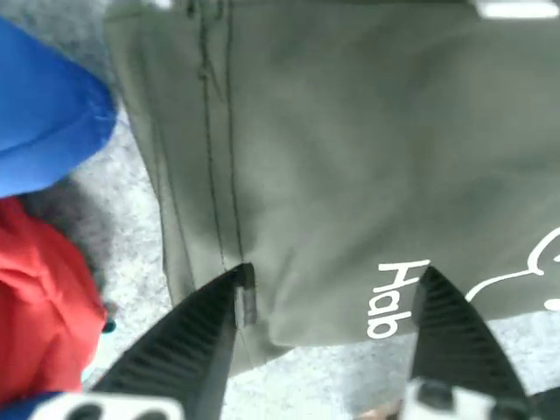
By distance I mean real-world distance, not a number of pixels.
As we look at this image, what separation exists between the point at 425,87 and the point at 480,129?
0.025m

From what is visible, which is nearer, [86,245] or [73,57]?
[73,57]

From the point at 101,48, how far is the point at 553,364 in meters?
0.289

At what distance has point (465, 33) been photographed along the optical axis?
108 millimetres

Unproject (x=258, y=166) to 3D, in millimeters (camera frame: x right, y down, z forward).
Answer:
(-6, -13, 123)

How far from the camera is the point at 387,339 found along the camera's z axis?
0.660 feet

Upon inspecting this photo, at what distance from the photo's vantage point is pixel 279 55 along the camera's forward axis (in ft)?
0.351

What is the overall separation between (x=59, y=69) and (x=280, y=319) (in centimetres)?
11.8

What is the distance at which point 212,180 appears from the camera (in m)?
0.126

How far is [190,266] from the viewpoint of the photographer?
0.475ft

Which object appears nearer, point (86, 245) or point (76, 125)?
point (76, 125)

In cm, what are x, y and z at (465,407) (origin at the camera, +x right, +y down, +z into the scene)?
(3.4, 3.6, 7.3)

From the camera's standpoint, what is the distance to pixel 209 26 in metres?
0.099

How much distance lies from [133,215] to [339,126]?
0.249 feet

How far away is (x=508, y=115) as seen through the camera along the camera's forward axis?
12.3cm

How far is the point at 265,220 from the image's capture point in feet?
0.443

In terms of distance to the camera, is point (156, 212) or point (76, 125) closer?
point (76, 125)
